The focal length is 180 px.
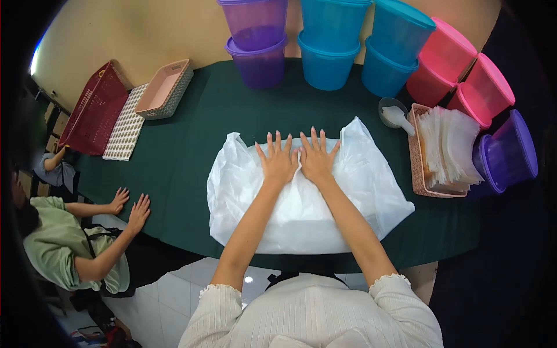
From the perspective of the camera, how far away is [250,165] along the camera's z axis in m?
0.417

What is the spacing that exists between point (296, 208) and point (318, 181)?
0.290 feet

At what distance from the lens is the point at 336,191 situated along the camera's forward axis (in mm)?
378

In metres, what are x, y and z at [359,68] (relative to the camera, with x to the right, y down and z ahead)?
(0.306, -0.400, 0.582)

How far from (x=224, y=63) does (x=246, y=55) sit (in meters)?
0.302

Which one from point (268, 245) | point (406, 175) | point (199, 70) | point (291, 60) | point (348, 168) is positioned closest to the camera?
point (268, 245)

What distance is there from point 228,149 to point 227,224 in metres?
0.171

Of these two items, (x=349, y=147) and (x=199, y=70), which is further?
(x=199, y=70)

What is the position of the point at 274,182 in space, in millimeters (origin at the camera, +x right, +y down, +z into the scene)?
(-18, 29, 376)

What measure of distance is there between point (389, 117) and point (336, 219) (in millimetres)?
398

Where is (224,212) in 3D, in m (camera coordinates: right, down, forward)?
(-0.129, 0.096, 0.369)

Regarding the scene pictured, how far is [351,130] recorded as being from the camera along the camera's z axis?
1.383 feet

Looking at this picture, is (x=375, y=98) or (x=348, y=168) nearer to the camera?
(x=348, y=168)

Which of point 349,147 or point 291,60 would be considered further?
point 291,60

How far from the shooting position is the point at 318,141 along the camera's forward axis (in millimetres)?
458

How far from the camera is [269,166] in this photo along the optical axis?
40.6 cm

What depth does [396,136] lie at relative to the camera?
1.714ft

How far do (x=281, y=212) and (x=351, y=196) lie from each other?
6.66 inches

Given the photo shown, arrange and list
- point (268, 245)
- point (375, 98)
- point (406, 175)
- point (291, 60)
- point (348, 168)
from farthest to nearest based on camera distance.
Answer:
point (291, 60) → point (375, 98) → point (406, 175) → point (348, 168) → point (268, 245)

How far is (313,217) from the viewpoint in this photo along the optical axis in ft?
1.118

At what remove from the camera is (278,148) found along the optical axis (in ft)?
1.454

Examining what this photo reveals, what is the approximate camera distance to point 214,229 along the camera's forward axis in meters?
0.353

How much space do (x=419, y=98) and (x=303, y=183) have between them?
58.5cm
